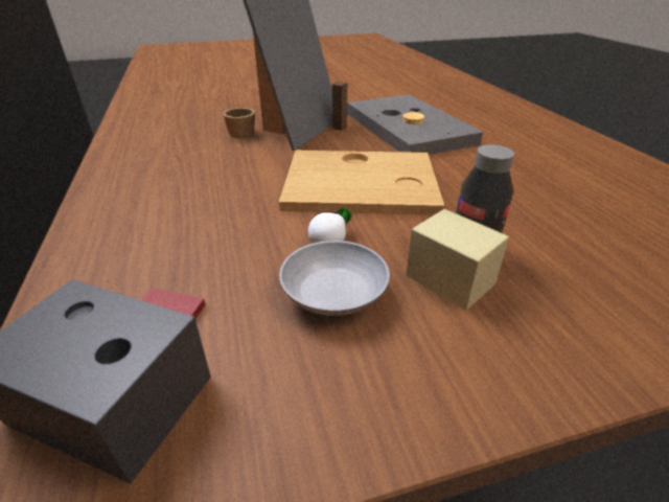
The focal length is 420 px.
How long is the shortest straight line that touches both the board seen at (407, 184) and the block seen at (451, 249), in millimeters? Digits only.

77

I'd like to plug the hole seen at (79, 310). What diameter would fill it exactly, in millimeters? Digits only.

17

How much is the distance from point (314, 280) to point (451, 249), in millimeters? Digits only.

122

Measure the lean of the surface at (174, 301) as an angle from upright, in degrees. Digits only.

90

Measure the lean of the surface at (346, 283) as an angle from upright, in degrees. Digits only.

90

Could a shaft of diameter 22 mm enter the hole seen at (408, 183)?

Yep.

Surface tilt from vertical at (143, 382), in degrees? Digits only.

1

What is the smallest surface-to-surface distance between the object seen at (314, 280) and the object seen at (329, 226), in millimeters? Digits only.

9

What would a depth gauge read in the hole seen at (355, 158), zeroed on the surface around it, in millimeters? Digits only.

9

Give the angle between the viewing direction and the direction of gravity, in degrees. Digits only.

54

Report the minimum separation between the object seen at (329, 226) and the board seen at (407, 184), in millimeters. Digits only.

32

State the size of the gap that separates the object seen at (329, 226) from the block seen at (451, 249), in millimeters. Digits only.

69

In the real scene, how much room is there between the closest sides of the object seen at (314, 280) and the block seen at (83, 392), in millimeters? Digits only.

78

